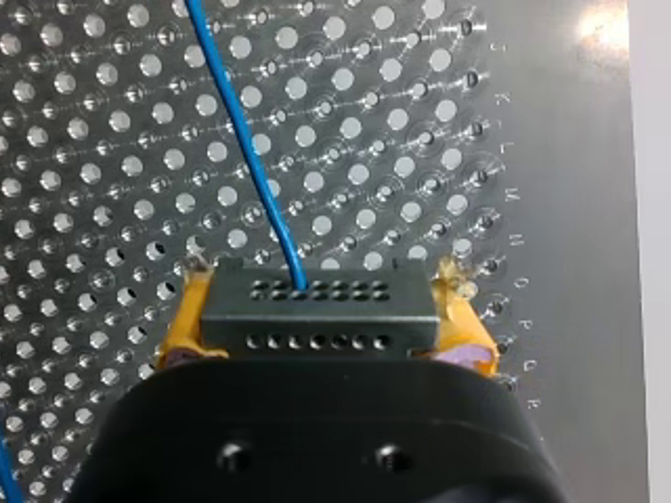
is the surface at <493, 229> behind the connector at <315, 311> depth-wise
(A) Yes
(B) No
A

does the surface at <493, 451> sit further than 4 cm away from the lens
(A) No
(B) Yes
B

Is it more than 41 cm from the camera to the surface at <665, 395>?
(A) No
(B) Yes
A

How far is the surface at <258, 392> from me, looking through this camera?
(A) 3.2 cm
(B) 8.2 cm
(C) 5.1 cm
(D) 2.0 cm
B

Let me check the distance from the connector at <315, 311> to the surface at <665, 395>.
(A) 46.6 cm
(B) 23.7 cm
B

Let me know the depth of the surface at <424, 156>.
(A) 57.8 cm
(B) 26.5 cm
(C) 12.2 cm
B

